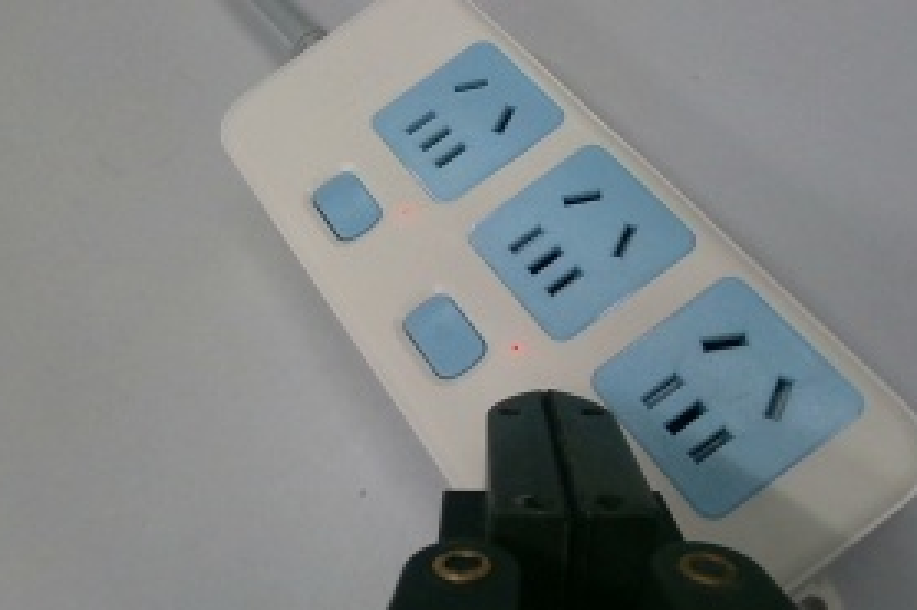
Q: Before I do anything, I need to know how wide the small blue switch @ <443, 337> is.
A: The real width of the small blue switch @ <443, 337> is roughly 0.010 meters.
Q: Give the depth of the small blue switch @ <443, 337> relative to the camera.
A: The z-distance from the camera to the small blue switch @ <443, 337> is 0.142 meters.
